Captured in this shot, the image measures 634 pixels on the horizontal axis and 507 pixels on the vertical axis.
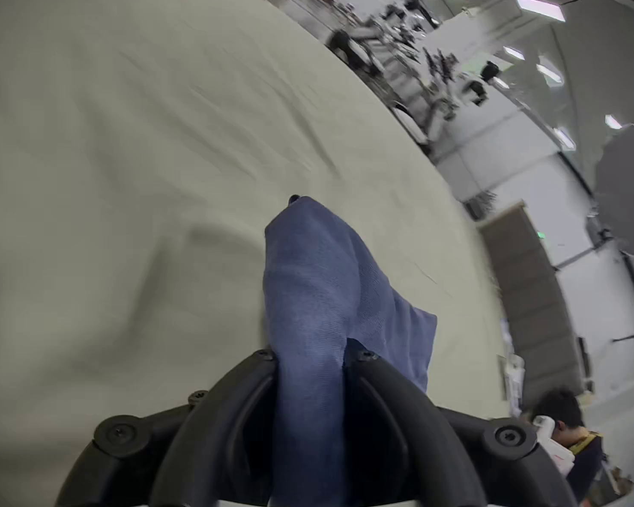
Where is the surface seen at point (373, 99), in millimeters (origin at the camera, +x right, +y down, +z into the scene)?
(218, -586, 787)

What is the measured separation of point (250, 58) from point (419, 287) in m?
0.465

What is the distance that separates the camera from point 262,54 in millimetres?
336

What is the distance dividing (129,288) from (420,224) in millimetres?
513

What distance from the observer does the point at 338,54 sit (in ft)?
9.064

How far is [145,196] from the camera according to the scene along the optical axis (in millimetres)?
138

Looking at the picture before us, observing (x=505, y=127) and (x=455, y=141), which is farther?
(x=455, y=141)

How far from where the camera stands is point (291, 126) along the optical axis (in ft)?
0.970

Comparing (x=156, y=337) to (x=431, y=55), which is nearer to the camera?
(x=156, y=337)

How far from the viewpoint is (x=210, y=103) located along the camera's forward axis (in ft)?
0.693

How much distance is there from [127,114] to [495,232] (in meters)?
1.695

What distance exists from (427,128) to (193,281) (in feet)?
10.070

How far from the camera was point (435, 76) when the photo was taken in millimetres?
2053

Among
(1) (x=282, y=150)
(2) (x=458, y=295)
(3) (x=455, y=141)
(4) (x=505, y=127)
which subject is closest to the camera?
(1) (x=282, y=150)

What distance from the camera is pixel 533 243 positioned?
1.024m

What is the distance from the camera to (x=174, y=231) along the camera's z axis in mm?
147

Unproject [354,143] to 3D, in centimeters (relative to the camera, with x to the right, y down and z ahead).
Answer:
(7.0, -20.6, 42.1)

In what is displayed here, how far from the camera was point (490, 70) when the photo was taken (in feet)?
5.346

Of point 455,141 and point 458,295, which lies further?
point 455,141

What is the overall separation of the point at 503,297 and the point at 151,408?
4.855 feet

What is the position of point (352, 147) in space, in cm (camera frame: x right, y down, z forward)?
(6.5, -19.0, 40.8)

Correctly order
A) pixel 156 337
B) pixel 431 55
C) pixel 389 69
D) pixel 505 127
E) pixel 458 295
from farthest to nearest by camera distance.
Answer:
pixel 389 69 > pixel 505 127 > pixel 431 55 > pixel 458 295 > pixel 156 337

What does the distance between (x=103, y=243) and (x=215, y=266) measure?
78 mm
